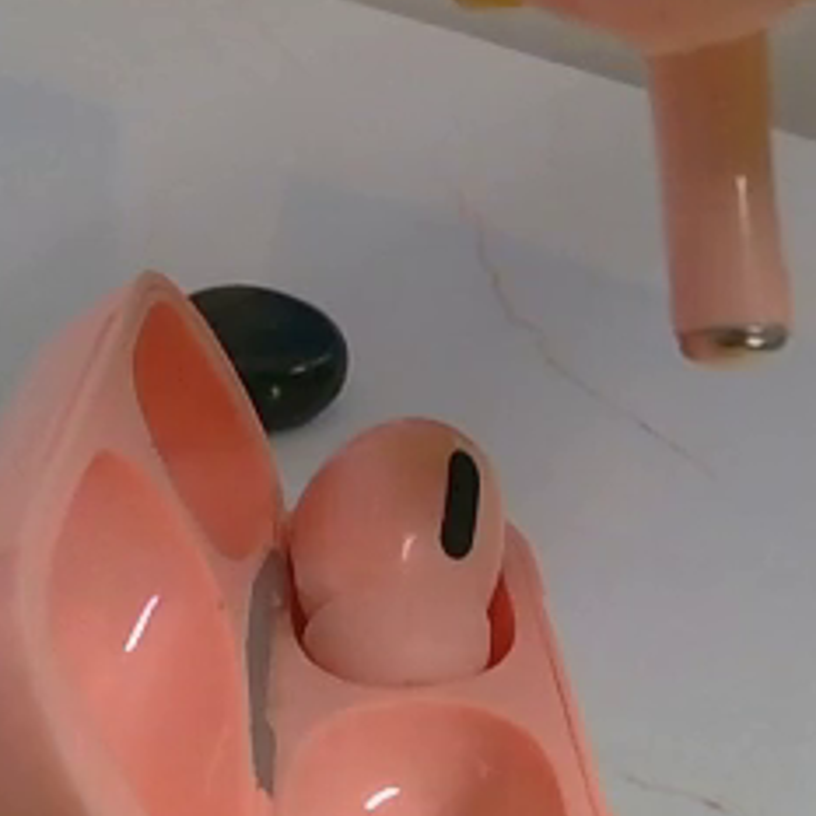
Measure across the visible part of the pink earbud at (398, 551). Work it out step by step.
Actual size ≈ 1.4 cm
Edges: (288, 551), (502, 551)
Apparent size = 502 - 288 = 214 px
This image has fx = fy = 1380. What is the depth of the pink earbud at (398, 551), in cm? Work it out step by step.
Depth = focal length · actual size / apparent size = 1380 · 1.4 / 214 = 9.0 cm
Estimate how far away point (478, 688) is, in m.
0.08
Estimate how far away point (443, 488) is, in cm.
9.0
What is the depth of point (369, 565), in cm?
8.7
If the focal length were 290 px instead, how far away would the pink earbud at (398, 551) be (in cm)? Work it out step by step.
Depth = focal length · actual size / apparent size = 290 · 1.4 / 214 = 1.9 cm
